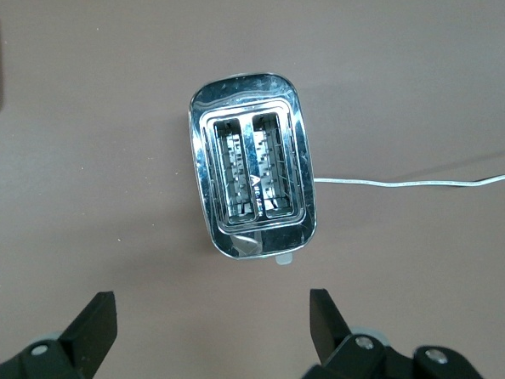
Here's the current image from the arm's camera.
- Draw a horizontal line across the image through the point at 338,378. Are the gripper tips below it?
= no
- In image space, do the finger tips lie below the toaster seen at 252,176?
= yes
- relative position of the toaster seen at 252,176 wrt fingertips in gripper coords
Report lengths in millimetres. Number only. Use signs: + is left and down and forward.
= (-37, -27, 282)
